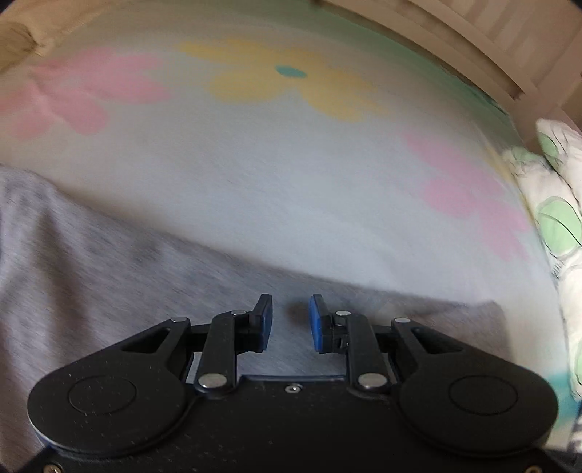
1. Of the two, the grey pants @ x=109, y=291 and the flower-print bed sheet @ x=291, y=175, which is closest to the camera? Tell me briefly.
The grey pants is nearer the lens.
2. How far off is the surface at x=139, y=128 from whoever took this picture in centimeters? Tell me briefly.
Estimated at 23.6 centimetres.
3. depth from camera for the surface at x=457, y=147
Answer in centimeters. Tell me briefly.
45.7 centimetres.
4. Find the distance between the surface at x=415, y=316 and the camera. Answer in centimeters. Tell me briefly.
That's 22.1 centimetres.
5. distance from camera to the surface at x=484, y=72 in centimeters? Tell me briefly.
Roughly 72.4 centimetres.
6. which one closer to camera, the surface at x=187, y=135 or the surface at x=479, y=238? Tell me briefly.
The surface at x=187, y=135 is closer.
